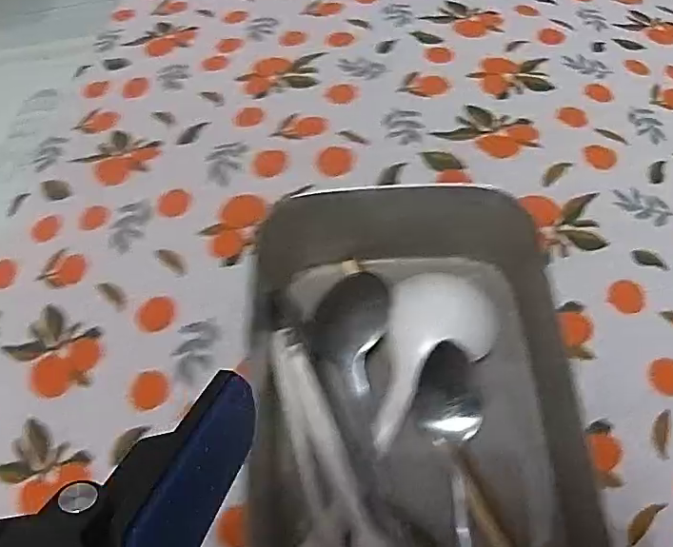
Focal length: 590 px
**Question:** Estimate how far from the lens the metal tin at x=282, y=289 is. In meters, please. Reply in plain English. Answer "skip" if you can't see it.
**Answer:** Measured from the camera, the metal tin at x=282, y=289 is 0.286 m away.

